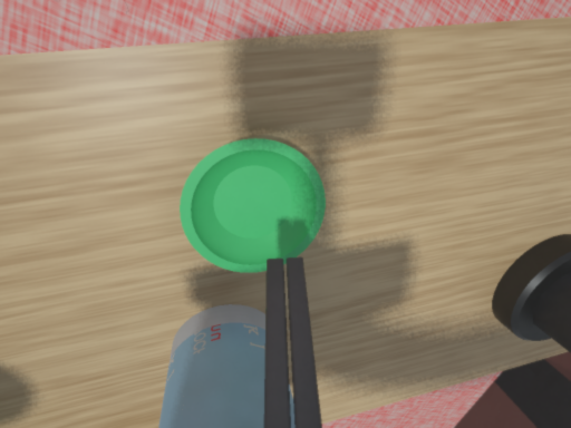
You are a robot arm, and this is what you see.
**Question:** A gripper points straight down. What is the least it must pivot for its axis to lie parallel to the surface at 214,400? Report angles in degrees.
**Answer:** 0

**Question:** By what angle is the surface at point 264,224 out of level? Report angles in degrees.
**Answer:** 0

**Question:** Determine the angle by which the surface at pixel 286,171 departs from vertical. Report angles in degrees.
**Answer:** 50

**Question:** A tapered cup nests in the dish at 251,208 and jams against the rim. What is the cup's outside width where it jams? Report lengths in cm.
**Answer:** 6

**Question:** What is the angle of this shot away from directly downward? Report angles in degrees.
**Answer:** 28

